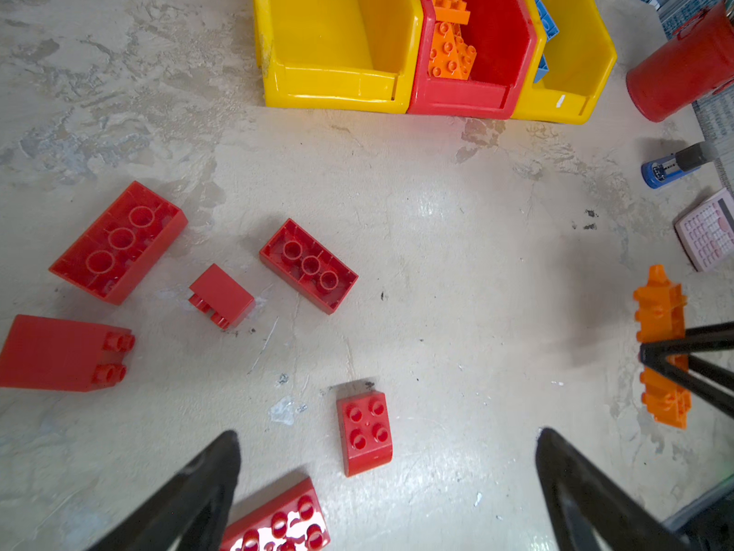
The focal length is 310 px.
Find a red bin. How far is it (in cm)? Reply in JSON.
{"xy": [705, 58], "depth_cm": 40.2}
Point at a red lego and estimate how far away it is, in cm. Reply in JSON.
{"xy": [57, 354], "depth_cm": 15.4}
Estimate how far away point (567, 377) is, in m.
0.306
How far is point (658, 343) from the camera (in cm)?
23.6
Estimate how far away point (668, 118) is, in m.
0.509
